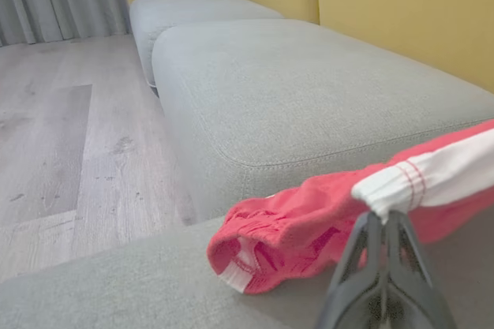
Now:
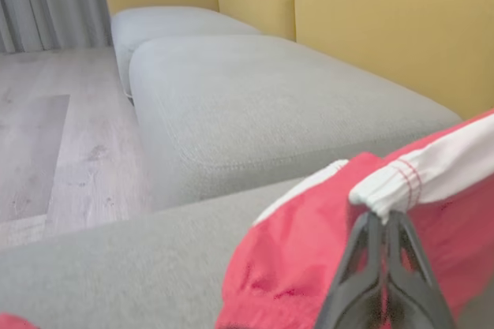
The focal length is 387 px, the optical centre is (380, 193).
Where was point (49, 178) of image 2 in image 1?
[76, 172]
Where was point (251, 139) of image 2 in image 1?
[293, 134]
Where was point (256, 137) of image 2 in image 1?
[297, 132]
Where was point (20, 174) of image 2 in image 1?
[48, 169]
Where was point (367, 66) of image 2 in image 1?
[399, 50]
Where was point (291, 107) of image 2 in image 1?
[331, 98]
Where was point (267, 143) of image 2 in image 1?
[311, 139]
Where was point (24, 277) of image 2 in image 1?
[69, 311]
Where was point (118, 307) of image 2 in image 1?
out of view
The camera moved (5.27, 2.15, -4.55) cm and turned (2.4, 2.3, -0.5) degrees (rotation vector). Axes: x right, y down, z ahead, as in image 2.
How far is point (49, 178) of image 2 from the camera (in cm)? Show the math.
Same point in image 1: (76, 172)
Lens distortion: too large to triangulate
Depth by eye ≈ 110.9 cm
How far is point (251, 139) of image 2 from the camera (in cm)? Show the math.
Same point in image 1: (293, 134)
Lens distortion: small
With the camera's turn undone = (293, 134) rotated by (-2.4, -2.3, 0.5) degrees = (278, 149)
Parallax in x = 278 − 251 = 27 px
Pixels from centre = 278 − 380 = -102 px
Depth = (focal length × move right − pixels from centre × move ahead) / parallax = (387 × 5.27 − (-102) × (-4.55)) / 27 = (2039.49 − 464.1) / 27 = 1575.39 / 27 = 58.3 cm
